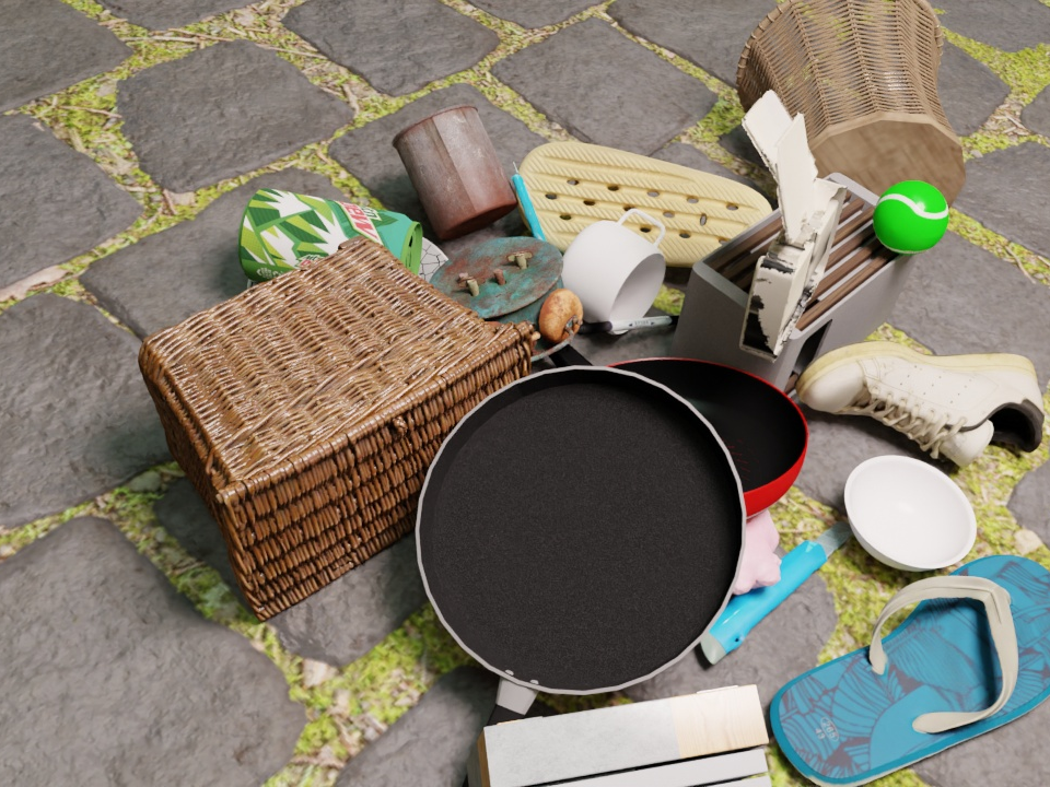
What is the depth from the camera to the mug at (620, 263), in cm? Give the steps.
Opposite edges: (620, 218), (620, 333)
True span across the view ≈ 10.8 cm
Span in the image = 333 - 218 = 115 px
Focal length ≈ 1000 px
Distance = focal length · true span / span in the image = 1000 · 10.8 / 115 = 93.9 cm
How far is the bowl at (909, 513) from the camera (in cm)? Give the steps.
Opposite edges: (846, 513), (974, 513)
True span across the view ≈ 10.6 cm
Span in the image = 974 - 846 = 128 px
Distance = focal length · true span / span in the image = 1000 · 10.6 / 128 = 82.8 cm
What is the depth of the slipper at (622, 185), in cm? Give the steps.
Opposite edges: (518, 168), (773, 210)
True span across the view ≈ 26.2 cm
Span in the image = √((773 - 518)² + (210 - 168)²) = 258 px
Distance = focal length · true span / span in the image = 1000 · 26.2 / 258 = 101.6 cm
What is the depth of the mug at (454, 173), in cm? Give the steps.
Opposite edges: (430, 116), (482, 228)
True span across the view ≈ 12.3 cm
Span in the image = √((482 - 430)² + (228 - 116)²) = 123 px
Distance = focal length · true span / span in the image = 1000 · 12.3 / 123 = 100.0 cm
